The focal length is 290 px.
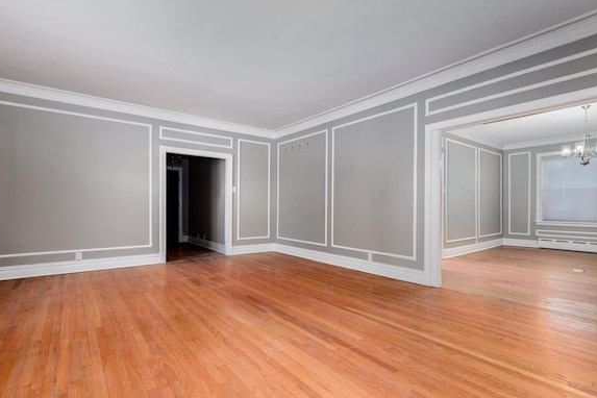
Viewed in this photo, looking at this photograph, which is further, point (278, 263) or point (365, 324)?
point (278, 263)

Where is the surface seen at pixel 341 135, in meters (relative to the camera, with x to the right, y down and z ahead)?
(0.75, -1.10, 5.12)

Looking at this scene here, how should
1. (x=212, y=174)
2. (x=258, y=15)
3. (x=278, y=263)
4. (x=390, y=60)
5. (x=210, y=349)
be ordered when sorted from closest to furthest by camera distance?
1. (x=210, y=349)
2. (x=258, y=15)
3. (x=390, y=60)
4. (x=278, y=263)
5. (x=212, y=174)

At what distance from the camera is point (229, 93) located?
4.35 m

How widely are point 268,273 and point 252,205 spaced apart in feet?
7.11

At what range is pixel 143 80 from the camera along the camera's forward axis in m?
3.93

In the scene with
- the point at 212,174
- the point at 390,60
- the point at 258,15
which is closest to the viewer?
the point at 258,15

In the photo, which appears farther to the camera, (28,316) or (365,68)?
(365,68)

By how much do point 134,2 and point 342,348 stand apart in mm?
3195

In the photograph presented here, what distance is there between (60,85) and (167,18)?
8.69 feet

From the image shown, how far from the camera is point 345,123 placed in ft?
16.5

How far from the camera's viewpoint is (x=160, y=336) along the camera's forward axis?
235cm

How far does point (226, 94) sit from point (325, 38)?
2003mm

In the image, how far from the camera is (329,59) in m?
3.34

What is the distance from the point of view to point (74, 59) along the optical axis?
3361 millimetres

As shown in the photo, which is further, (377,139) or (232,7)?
(377,139)

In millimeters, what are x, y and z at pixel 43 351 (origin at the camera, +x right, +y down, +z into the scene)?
(-1828, 1096, 2084)

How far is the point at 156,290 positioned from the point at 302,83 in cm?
328

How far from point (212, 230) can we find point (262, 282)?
128 inches

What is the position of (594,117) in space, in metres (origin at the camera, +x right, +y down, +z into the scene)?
(5.48, -1.51, 5.40)

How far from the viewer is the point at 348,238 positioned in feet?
16.1

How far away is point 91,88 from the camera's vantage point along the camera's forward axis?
4185 mm

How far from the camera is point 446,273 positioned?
15.0 feet
